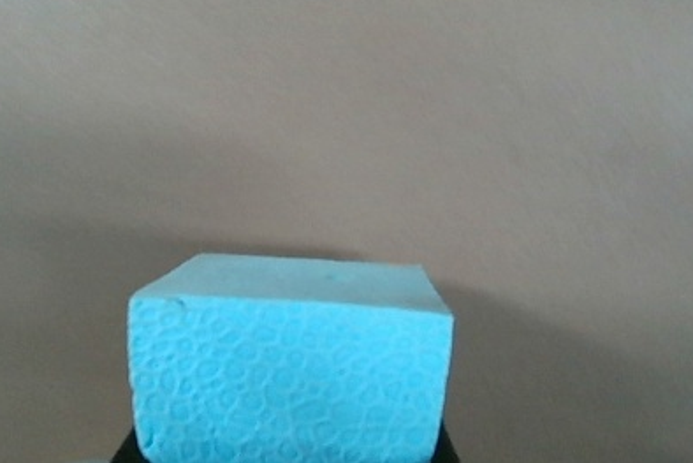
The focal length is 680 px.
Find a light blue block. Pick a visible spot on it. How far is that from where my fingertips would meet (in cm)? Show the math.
Where the fingertips would meet: pixel (295, 450), depth ~ 16.4 cm
Light blue block: pixel (287, 377), depth ~ 12.0 cm
Ahead = object depth - fingertip depth = 12.0 - 16.4 = -4.4 cm
Right of the fingertips ~ 0.1 cm
Down from the fingertips ~ -3.0 cm
Total distance = sqrt(ahead**2 + right**2 + down**2) = sqrt((-4.4)**2 + 0.1**2 + (-3.0)**2) = 5.3 cm
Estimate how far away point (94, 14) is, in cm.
21.3
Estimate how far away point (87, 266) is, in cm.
21.8
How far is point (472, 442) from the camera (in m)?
0.217
